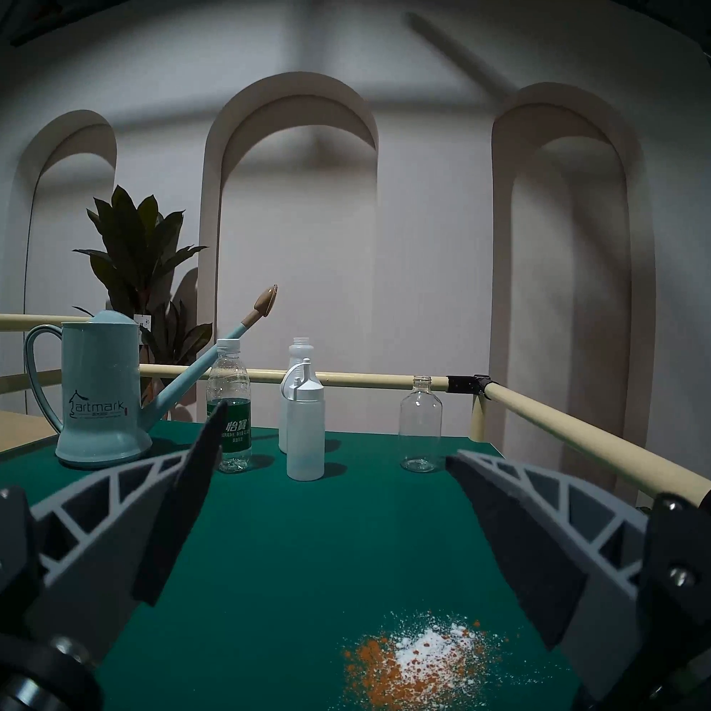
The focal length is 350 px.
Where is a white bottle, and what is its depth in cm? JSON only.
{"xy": [302, 391], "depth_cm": 45.2}
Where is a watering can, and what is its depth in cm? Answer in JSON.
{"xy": [105, 423], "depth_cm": 46.4}
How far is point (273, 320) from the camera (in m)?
1.725
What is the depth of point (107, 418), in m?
0.465
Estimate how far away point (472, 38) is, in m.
1.393
